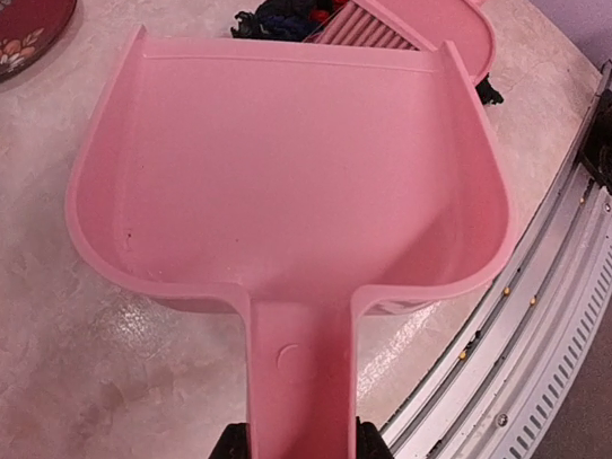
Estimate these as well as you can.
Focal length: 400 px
Does the spot at (491, 237) appear deeper in the image than the spot at (418, 421)? Answer: no
How far away does the spot at (311, 317) sit from the point where this was shot, in centimetres? Answer: 8.5
Can you tell how far the spot at (522, 130) is from the camera, in centimetres? Answer: 37.3
From the camera, how far is the spot at (201, 433), in centimetres? Answer: 22.3
Not the pixel distance, the real one: how far is the spot at (522, 130) from the spot at (491, 237), in centimetres? Answer: 33.1
please estimate depth for the spot at (108, 50)
Use centimetres. Answer: 29.9
Would the spot at (245, 437) be more than 11 cm from the camera in this shot? Answer: no
If you measured straight from the spot at (418, 421) to the spot at (245, 437) with a ruler, what would you get, in centimetres? Answer: 22.0
